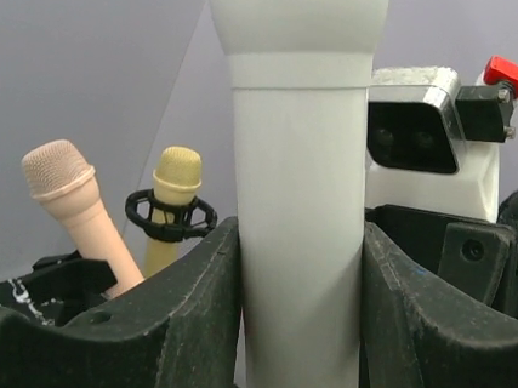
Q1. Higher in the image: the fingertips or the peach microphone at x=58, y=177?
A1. The peach microphone at x=58, y=177.

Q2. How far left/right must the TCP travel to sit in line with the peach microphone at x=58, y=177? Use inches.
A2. Left: 7.4 in.

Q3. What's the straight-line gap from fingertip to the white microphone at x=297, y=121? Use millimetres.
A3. 52 mm.

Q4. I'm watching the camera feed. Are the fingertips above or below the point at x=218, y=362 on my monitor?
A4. Above.

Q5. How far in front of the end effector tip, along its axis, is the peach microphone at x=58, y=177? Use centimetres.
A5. 14.5 cm.

